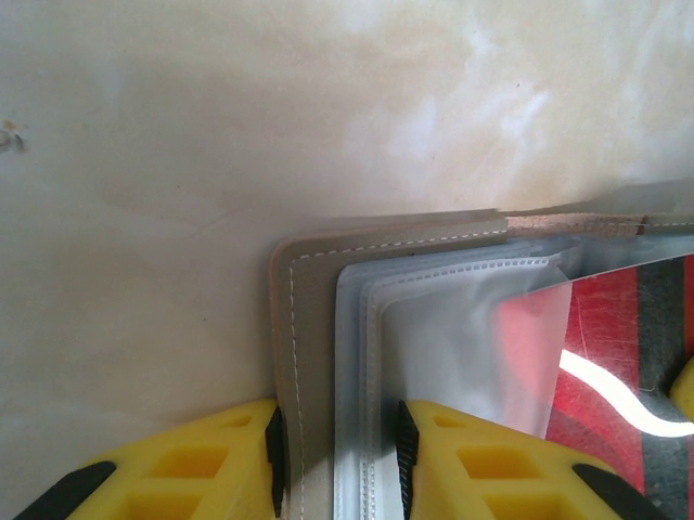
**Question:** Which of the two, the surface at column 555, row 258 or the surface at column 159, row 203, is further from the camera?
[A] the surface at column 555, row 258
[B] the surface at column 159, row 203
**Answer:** [A]

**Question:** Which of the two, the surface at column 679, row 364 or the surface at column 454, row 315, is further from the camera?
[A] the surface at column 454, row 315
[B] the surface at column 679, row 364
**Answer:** [B]

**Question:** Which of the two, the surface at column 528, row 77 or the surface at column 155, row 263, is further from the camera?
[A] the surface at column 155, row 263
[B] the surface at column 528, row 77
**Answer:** [B]

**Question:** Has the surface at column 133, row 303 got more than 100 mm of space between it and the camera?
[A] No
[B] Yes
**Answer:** [A]

